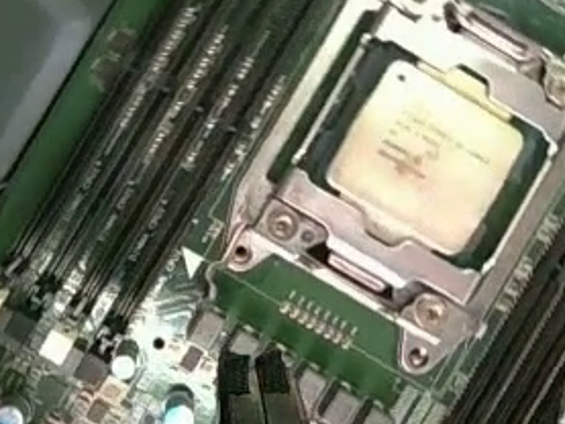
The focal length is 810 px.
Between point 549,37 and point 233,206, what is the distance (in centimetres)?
9.9

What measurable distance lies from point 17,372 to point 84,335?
1.00 inches

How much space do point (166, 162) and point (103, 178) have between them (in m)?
0.018

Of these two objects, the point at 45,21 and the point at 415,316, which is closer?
the point at 45,21

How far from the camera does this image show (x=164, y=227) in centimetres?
21.4

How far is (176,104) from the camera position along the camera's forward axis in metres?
0.214

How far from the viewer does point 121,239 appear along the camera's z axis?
0.709 feet

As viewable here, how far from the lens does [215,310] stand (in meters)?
0.223

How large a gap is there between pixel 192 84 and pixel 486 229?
8.9 cm

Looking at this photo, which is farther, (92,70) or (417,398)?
(417,398)

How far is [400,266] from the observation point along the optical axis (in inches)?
8.72

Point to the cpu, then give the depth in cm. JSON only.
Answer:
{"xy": [423, 137], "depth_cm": 21.7}

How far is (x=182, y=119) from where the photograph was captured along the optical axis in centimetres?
21.4

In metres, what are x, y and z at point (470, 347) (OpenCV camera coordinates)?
(0.051, 0.037, 0.233)

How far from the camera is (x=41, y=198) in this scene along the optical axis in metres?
0.214

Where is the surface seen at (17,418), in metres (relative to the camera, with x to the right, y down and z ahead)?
(-0.069, 0.054, 0.213)

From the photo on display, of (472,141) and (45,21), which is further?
(472,141)

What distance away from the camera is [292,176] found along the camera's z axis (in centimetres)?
21.4
